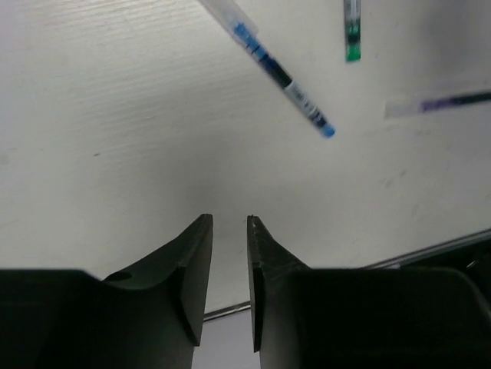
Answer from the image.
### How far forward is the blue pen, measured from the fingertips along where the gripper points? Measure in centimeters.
13.2

